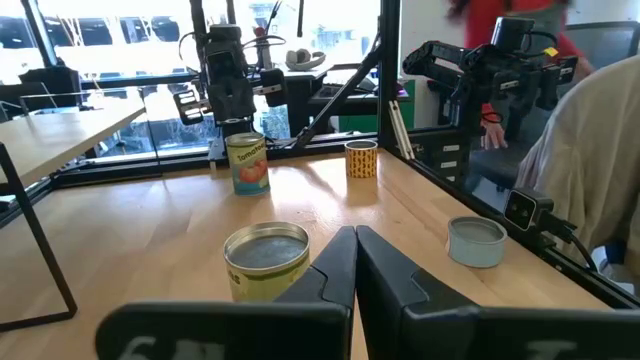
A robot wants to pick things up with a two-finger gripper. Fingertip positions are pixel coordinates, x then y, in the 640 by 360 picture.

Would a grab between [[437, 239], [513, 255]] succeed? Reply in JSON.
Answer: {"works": true}

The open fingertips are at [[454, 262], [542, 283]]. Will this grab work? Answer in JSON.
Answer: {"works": false, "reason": "slips"}

